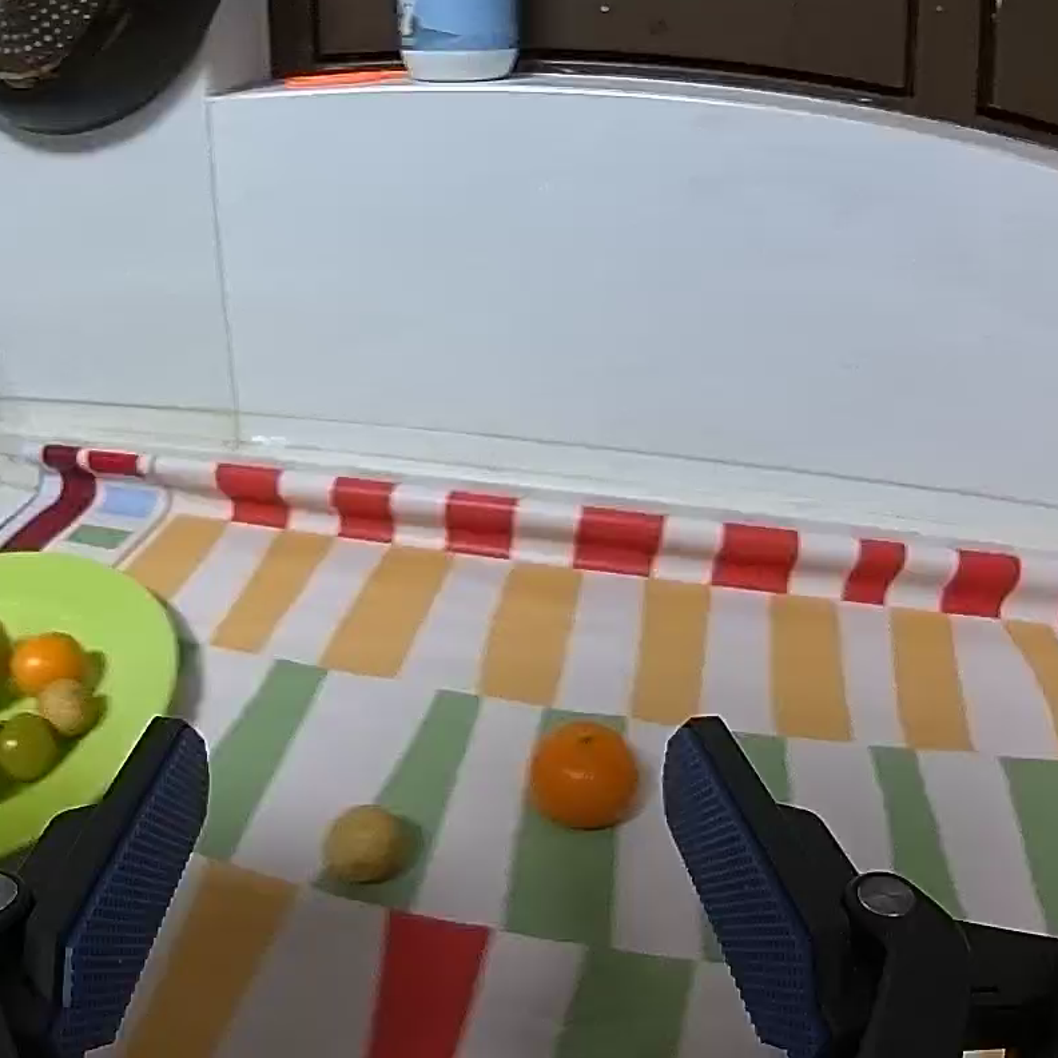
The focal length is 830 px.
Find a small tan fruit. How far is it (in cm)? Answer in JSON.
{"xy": [369, 842], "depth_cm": 26.3}
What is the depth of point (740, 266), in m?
0.363
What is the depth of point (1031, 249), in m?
0.312
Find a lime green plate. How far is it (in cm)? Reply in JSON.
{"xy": [130, 655], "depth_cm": 35.8}
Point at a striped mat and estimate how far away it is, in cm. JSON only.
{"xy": [557, 1002], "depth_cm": 22.5}
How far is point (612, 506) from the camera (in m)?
0.418
